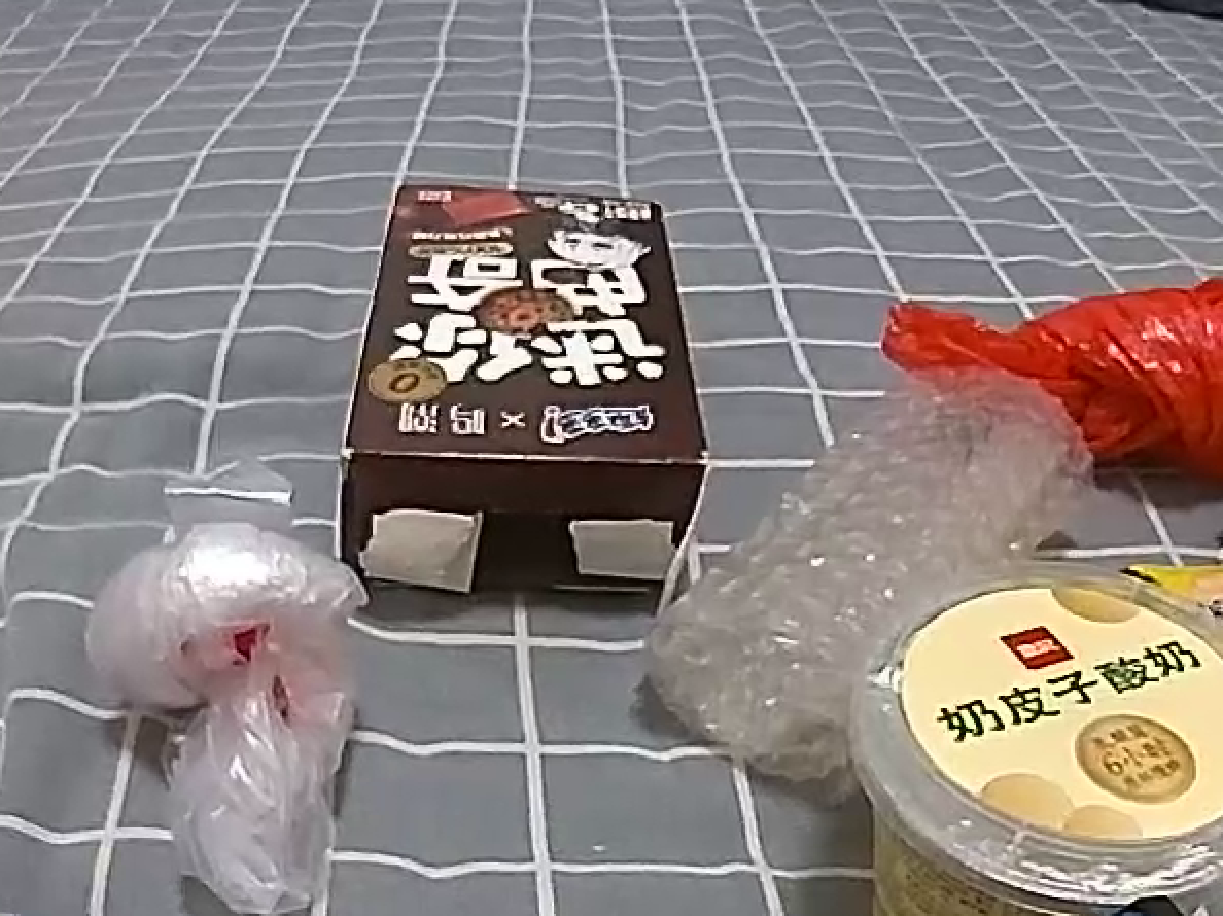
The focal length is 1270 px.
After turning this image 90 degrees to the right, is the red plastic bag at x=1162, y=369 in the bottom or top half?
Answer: bottom
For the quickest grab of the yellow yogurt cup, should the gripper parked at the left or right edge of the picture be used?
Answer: right
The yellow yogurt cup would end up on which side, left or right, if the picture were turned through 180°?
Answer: left
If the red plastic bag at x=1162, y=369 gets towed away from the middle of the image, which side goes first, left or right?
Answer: right
